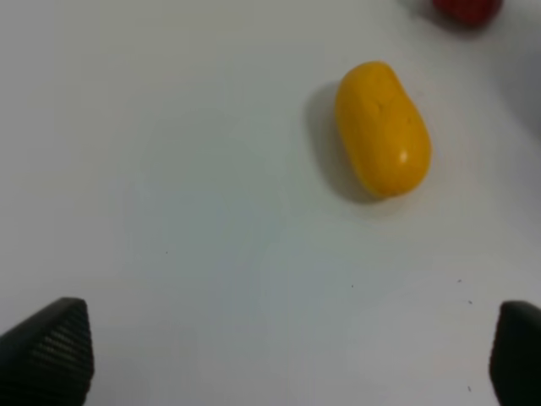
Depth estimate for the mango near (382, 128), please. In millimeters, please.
Roughly 359 mm from the viewpoint.
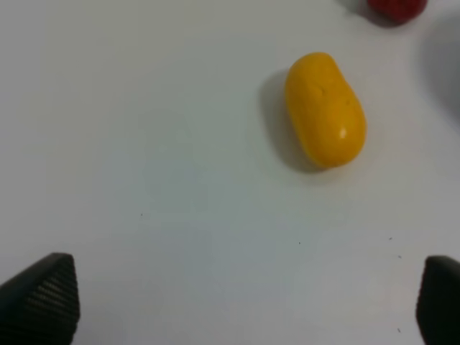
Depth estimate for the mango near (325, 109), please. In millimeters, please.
Roughly 359 mm from the viewpoint.
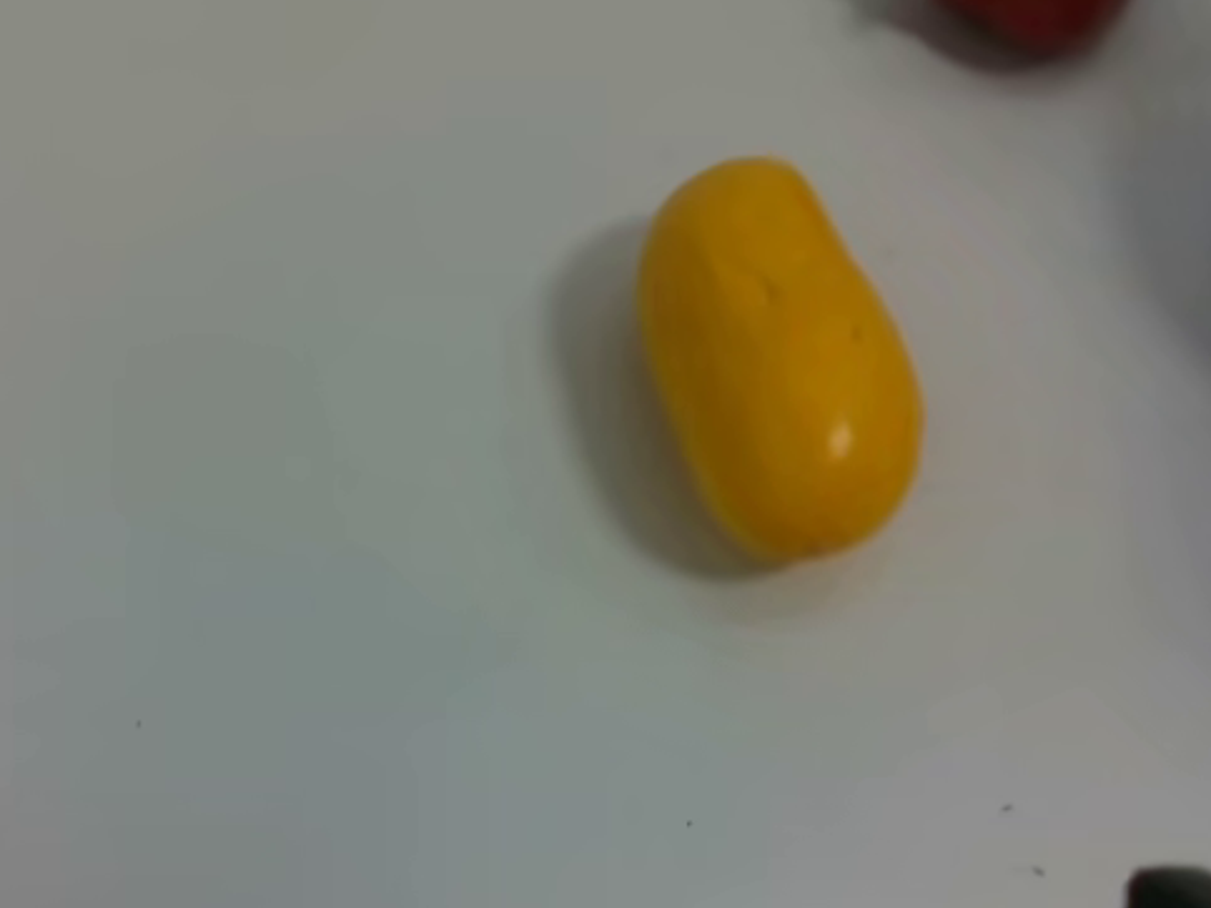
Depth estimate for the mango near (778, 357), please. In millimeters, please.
Roughly 359 mm from the viewpoint.
